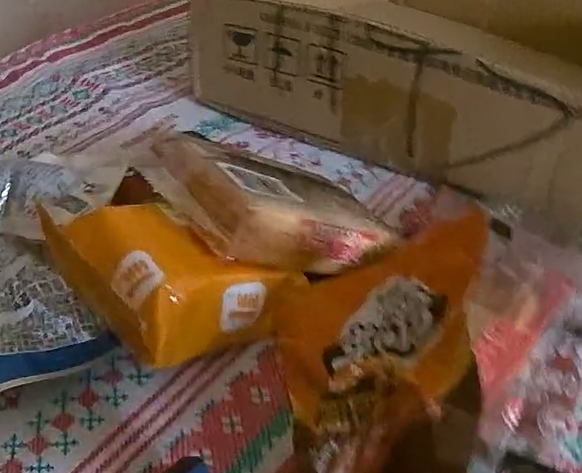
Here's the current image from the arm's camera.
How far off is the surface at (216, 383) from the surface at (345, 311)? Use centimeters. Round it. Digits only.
5

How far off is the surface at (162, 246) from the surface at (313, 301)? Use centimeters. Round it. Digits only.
5

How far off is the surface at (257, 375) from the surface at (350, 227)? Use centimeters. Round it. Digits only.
6

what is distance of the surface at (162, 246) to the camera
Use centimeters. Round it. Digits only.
19

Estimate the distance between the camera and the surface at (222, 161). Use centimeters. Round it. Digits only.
21

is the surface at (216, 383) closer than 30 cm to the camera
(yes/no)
Yes

